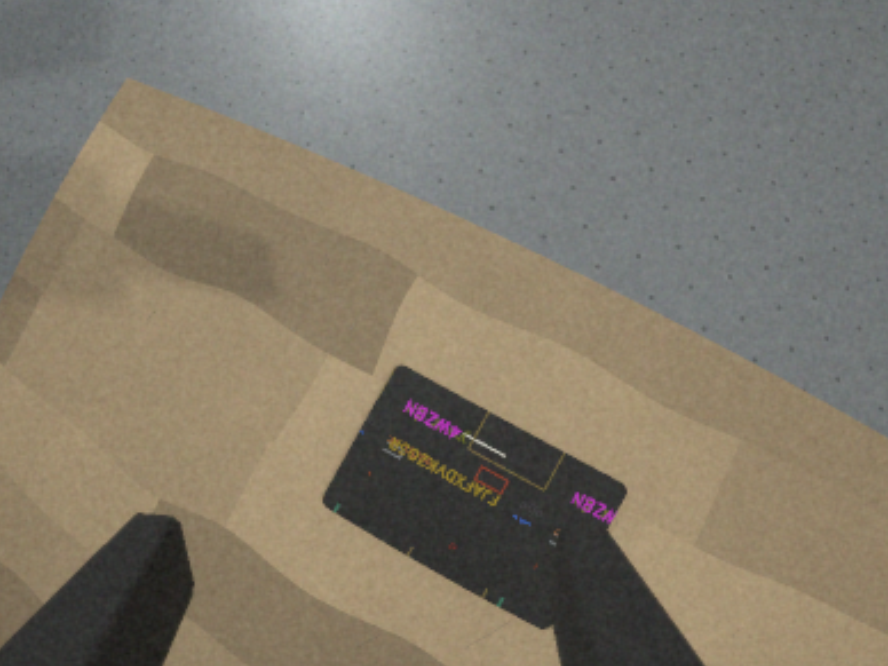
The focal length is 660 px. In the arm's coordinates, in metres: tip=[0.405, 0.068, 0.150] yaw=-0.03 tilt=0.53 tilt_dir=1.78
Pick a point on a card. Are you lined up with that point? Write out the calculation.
Card: pixel (468, 493)
Going straight down, the gripper lands at: (441, 510)
Offset right in the picture ≈ 0.009 m
Offset up in the picture ≈ 0.006 m
Picture right, in the arm's axes = (cos(yaw), sin(yaw)) = (cos(-0.03), sin(-0.03)) = (1.000, -0.030)
Picture up, in the arm's axes = (-sin(yaw), cos(yaw)) = (0.030, 1.000)
Move = offset right × picture right + offset up × picture up = 0.009 × (1.000, -0.030) + 0.006 × (0.030, 1.000) = (0.009, 0.006) m
Target = tip + move = (0.405, 0.068) + (0.009, 0.006) = (0.414, 0.074) m
Distance to move = √(0.009² + 0.006²) = 0.011 m
Lined up (within 0.02 m)? 0.011 < 0.02, so yes
